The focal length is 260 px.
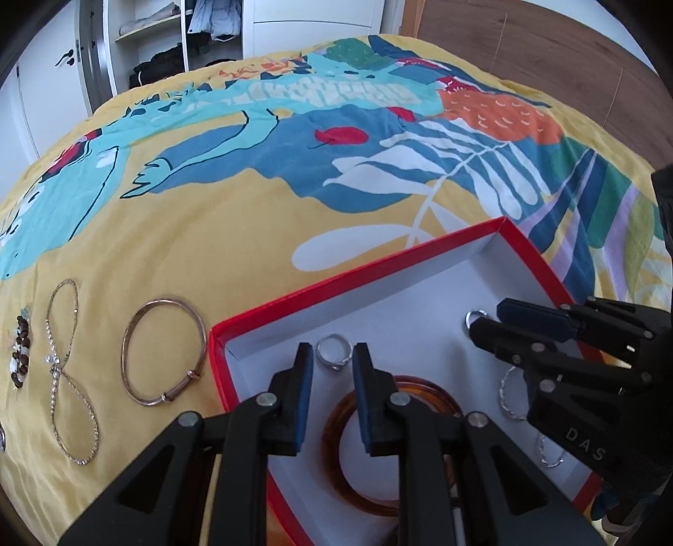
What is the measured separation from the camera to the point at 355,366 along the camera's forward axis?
0.349 feet

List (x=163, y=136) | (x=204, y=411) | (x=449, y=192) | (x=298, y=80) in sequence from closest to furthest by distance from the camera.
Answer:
(x=204, y=411) < (x=449, y=192) < (x=163, y=136) < (x=298, y=80)

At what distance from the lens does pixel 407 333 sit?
0.468ft

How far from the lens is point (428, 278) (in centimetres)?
16.2

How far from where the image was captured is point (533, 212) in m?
0.218

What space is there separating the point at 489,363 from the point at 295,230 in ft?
0.509

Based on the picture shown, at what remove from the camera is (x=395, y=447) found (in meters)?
0.065

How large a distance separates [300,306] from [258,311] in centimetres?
2.1

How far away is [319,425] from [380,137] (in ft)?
0.961

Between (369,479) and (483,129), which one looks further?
(483,129)

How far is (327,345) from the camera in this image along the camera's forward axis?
135 millimetres

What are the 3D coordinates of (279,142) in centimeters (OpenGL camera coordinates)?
(-5.7, 15.1, -24.3)

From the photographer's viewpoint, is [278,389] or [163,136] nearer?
[278,389]

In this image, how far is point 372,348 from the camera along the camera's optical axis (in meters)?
0.136

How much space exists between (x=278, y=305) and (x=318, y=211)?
97 millimetres

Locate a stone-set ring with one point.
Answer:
(334, 357)

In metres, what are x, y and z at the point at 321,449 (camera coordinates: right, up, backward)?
(-0.005, -0.080, -0.106)

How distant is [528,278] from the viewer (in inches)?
5.95
